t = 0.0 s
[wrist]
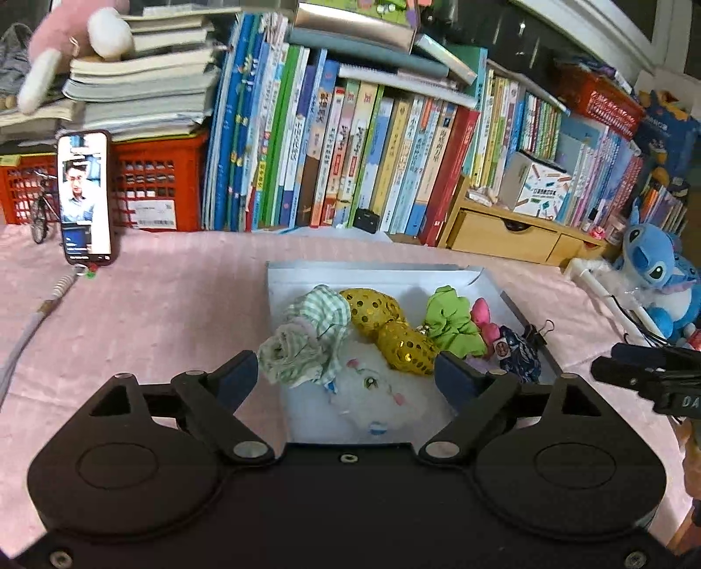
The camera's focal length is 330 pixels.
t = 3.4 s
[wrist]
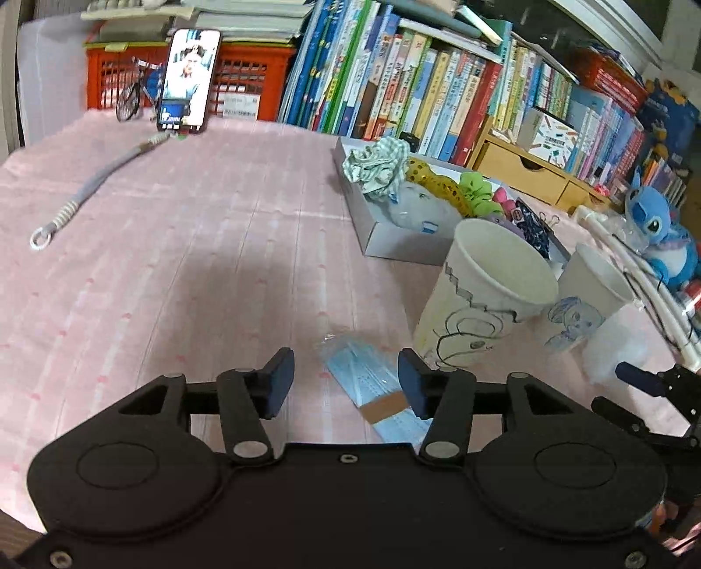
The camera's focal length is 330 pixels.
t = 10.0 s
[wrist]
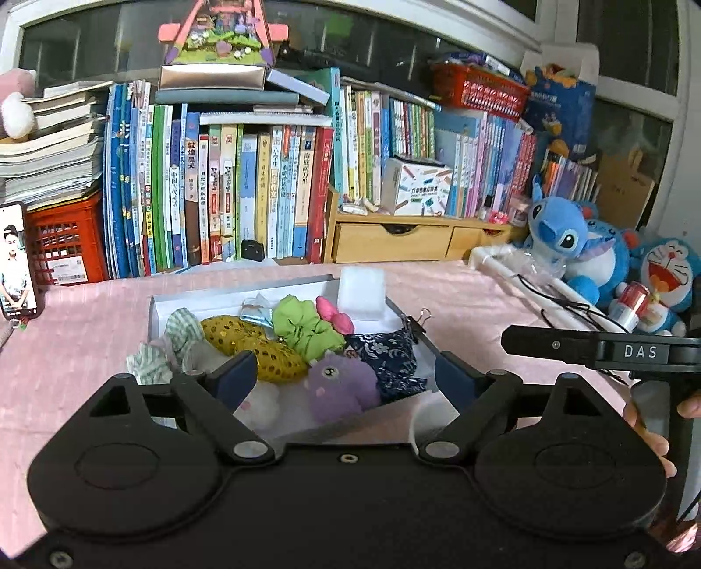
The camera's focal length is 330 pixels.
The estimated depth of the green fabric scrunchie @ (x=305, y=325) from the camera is 36 cm.
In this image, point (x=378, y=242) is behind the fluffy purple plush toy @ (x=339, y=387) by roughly 29 cm.
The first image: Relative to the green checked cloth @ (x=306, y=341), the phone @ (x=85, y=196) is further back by 5 cm.
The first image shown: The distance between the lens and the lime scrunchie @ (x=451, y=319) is 33 cm.
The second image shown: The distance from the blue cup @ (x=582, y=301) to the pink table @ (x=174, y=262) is 33 cm.
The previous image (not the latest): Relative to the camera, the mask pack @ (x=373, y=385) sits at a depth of 20 cm.
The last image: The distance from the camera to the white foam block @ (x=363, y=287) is 41 cm.
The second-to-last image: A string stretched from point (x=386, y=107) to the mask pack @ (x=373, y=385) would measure 52 cm.
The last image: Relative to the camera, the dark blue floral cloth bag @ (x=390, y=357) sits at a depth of 33 cm.
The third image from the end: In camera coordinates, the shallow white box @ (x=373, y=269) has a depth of 39 cm.
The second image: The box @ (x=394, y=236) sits 28 cm from the camera.
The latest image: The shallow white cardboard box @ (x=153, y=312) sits 34 cm from the camera.
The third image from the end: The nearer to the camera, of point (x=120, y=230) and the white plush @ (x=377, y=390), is the white plush @ (x=377, y=390).
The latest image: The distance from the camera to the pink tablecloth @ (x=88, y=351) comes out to 28 cm.
